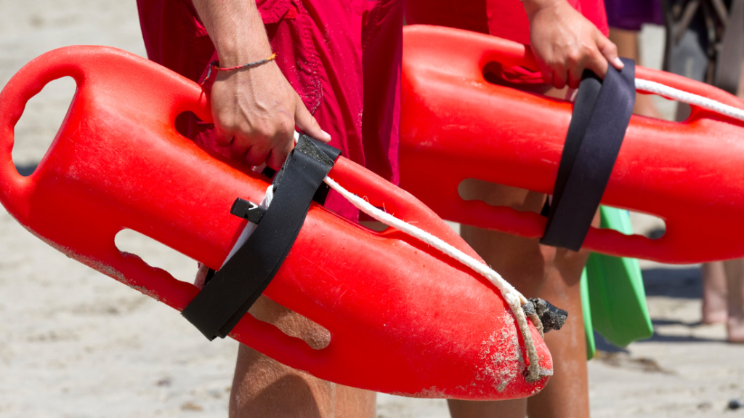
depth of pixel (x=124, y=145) 1.26 meters
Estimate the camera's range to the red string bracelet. 1.24 meters
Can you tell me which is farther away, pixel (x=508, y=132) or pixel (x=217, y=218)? pixel (x=508, y=132)
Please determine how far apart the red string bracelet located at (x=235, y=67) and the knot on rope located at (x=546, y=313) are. 0.46 meters
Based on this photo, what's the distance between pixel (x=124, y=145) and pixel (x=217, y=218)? 0.13 meters
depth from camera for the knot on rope 1.36 meters
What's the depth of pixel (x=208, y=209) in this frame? 1.27 meters
